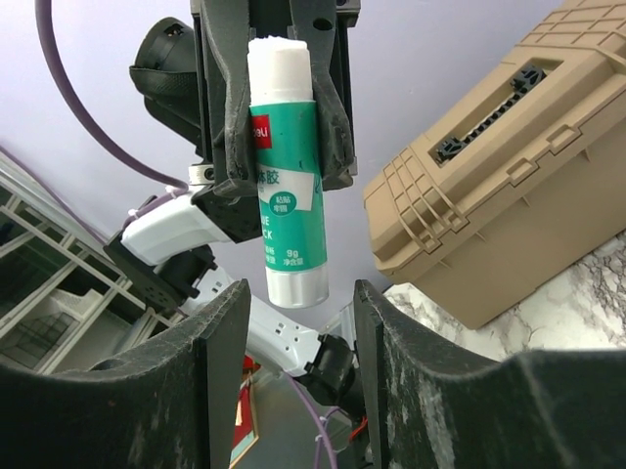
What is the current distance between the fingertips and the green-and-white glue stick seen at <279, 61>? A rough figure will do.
~3 in

